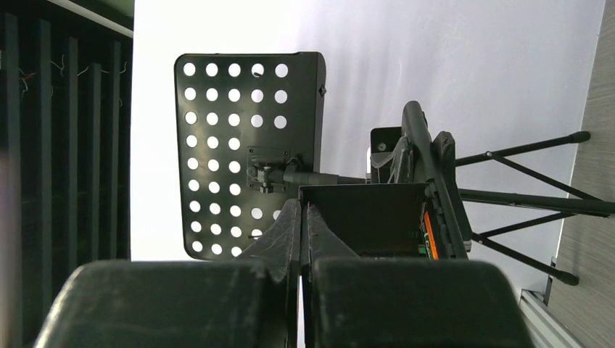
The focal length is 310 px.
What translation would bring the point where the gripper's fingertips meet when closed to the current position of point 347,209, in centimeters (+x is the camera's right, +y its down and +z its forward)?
(2.2, 0.0, 0.3)

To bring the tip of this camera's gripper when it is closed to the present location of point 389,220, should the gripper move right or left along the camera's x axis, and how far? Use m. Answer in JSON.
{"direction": "right", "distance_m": 0.042}

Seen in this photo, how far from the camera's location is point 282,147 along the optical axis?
0.55m

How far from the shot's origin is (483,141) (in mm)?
620

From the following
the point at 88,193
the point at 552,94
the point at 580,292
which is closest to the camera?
the point at 580,292

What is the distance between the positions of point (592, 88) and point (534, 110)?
0.334ft

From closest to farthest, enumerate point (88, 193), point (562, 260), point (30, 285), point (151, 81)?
1. point (562, 260)
2. point (151, 81)
3. point (30, 285)
4. point (88, 193)

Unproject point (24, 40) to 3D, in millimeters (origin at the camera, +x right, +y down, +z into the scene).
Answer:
(-1456, -689, 1590)

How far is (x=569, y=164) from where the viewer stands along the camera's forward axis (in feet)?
1.73

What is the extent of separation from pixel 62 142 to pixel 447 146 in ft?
7.18

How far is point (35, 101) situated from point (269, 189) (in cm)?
177.7

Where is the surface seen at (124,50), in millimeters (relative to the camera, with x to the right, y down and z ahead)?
(-1278, -861, 2146)

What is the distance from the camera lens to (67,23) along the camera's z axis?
173.7 cm

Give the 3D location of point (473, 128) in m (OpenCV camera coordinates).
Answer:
(0.328, -0.092, 0.621)

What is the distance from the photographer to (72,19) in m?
1.72

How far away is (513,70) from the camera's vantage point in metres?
0.59

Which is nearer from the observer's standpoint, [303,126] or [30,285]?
[303,126]

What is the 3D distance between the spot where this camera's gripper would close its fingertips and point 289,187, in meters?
0.41

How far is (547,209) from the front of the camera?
1.237 ft

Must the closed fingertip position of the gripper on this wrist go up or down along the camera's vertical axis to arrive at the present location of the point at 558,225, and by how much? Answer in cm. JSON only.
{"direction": "down", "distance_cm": 7.2}

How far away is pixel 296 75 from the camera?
1.723 ft

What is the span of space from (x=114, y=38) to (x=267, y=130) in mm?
2078

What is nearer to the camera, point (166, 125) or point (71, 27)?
point (166, 125)

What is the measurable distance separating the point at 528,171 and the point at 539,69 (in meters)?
0.24

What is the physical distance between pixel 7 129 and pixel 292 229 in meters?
2.00

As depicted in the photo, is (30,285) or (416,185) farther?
(30,285)

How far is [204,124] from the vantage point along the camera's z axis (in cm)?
57.3
